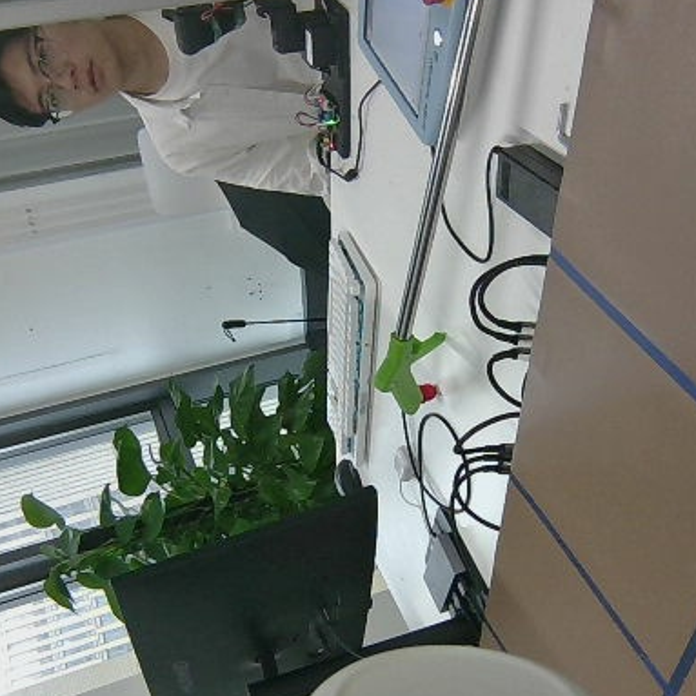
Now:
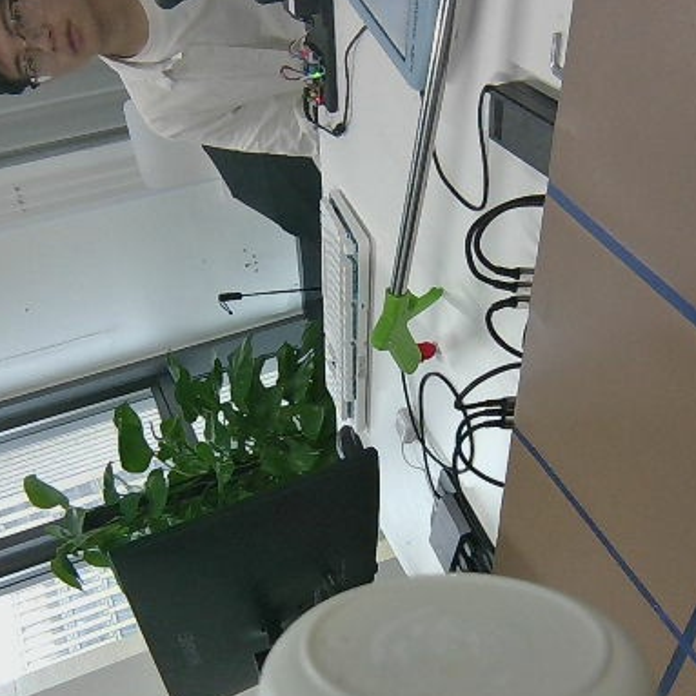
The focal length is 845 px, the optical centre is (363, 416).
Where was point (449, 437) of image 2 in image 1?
[447, 478]
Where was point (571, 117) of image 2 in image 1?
[574, 188]
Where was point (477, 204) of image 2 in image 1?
[482, 257]
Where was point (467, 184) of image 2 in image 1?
[474, 238]
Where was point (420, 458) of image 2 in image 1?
[418, 496]
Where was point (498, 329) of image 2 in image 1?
[499, 379]
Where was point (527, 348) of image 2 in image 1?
[526, 399]
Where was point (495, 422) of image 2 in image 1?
[492, 467]
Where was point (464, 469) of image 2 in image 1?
[460, 510]
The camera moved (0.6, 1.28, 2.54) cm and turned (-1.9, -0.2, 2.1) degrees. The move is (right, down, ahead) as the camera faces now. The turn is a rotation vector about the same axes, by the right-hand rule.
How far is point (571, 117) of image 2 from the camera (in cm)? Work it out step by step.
Match in image 1: (574, 188)
Lens distortion: small
Corrected for the turn = (574, 188) rotated by (1.9, 0.2, -2.1) degrees = (570, 150)
Disparity in y = 150 − 117 = 33 px
Pixels from centre = 150 − 416 = -266 px
Depth = (focal length × move down − pixels from centre × move ahead) ÷ disparity = (845 × 1.28 − (-266) × 2.54) ÷ 33 = (1081.6 − (-675.64)) ÷ 33 = 1757.24 ÷ 33 = 53.2 cm
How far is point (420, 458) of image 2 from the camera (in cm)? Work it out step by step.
Match in image 1: (418, 496)
Lens distortion: small
Corrected for the turn = (418, 496) rotated by (1.9, 0.2, -2.1) degrees = (423, 466)
Disparity in y = 466 − 458 = 8 px, too small to triangulate
Depth ≈ 125.2 cm
